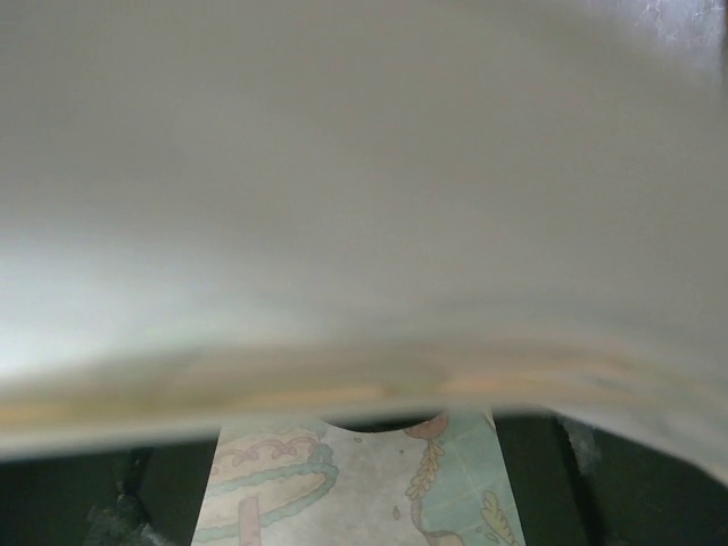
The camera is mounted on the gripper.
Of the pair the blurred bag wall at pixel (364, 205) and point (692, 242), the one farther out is point (692, 242).
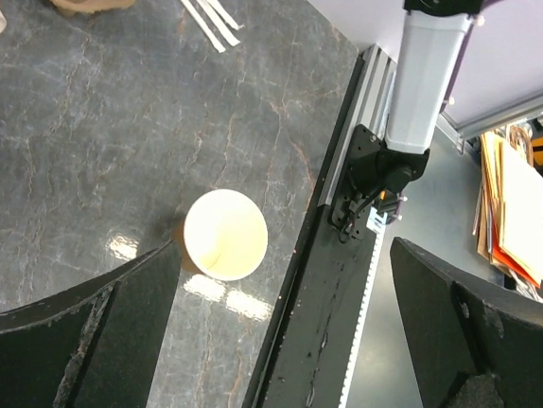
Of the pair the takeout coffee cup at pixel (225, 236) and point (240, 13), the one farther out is point (240, 13).
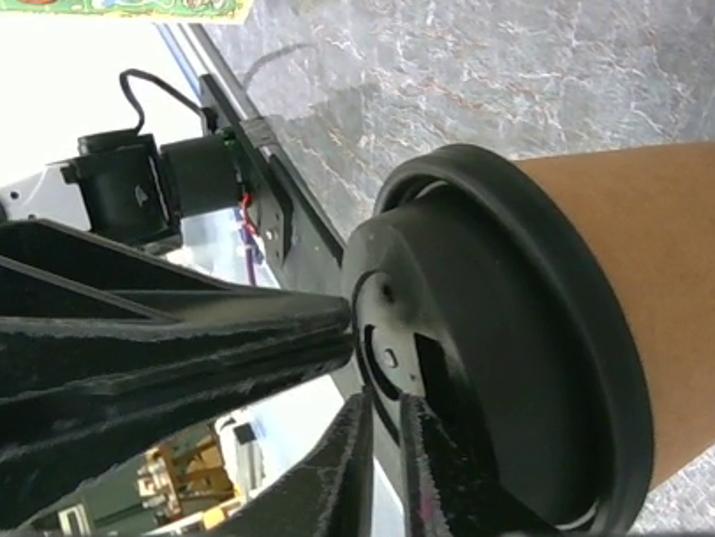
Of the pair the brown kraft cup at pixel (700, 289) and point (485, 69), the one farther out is point (485, 69).
